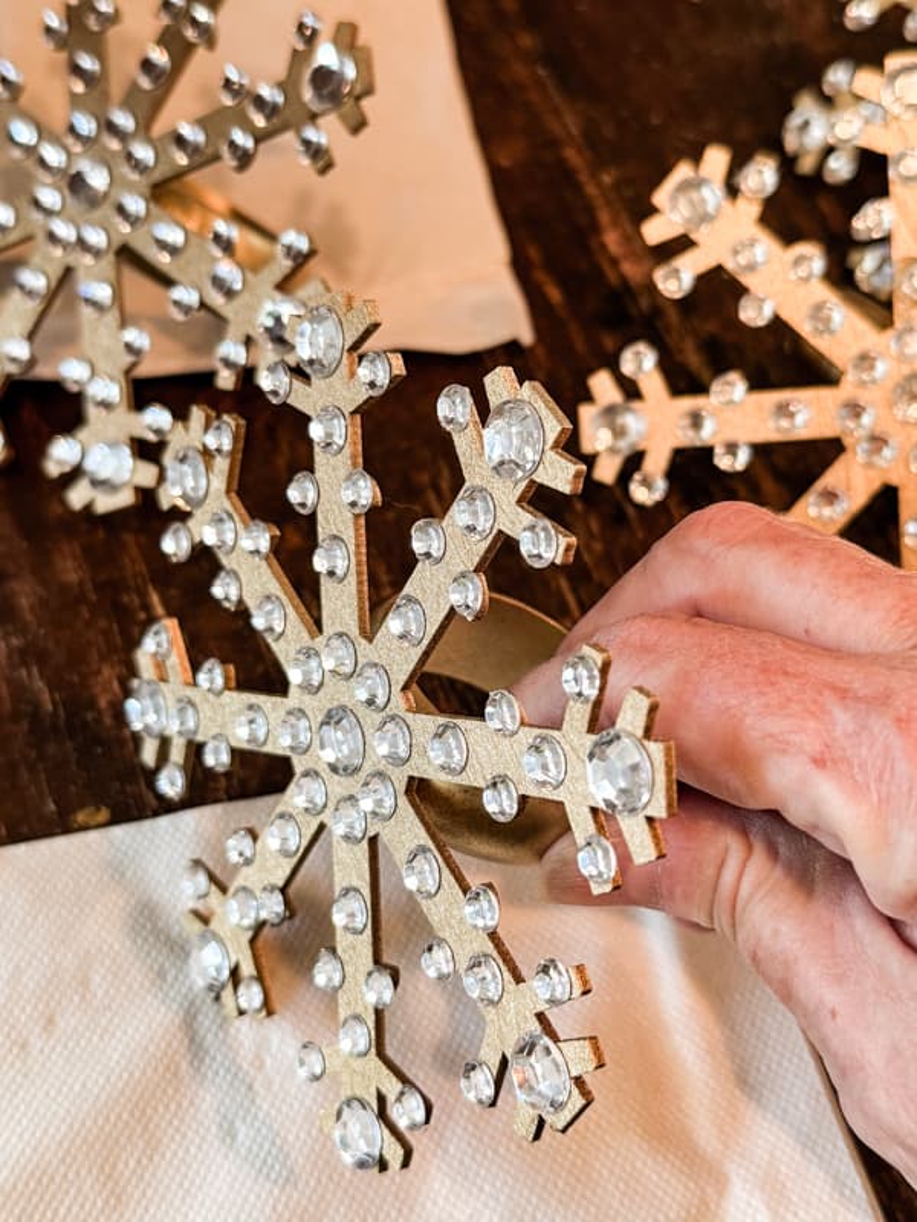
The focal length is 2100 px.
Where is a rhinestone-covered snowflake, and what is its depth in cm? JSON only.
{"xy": [388, 729], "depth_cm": 25.9}
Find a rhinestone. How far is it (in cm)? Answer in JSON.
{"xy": [619, 772], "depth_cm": 22.8}
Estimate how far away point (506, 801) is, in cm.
24.8
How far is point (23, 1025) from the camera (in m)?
0.29
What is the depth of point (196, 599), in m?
0.33
